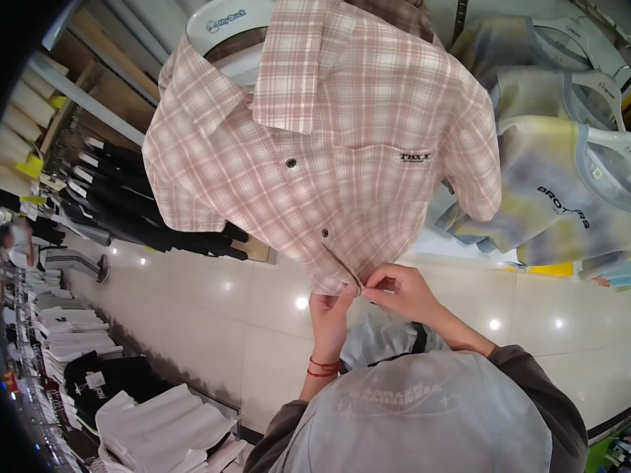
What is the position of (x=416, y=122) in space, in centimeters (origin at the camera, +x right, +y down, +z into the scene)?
(8.6, -10.3, 18.4)

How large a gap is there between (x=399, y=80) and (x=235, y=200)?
0.629 ft

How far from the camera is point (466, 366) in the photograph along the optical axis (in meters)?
0.207

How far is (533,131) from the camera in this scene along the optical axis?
0.178 meters

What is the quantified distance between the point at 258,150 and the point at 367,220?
19.0cm

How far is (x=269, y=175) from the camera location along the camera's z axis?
260mm

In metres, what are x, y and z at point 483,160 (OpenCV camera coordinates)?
(0.151, -0.073, 0.176)

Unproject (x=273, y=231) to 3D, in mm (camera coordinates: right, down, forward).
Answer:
(-46, -5, 262)

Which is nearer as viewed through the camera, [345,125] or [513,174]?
[345,125]

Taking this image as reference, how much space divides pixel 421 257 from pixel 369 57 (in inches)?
40.76

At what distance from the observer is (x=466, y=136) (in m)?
0.168

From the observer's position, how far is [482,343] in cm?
26.8

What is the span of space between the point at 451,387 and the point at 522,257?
541 millimetres

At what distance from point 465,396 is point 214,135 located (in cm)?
36.8

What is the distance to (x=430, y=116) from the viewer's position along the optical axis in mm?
173

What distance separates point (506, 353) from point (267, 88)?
0.423 metres

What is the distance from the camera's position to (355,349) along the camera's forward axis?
0.452m

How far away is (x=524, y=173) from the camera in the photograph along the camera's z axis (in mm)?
255

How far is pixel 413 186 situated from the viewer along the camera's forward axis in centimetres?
27.8
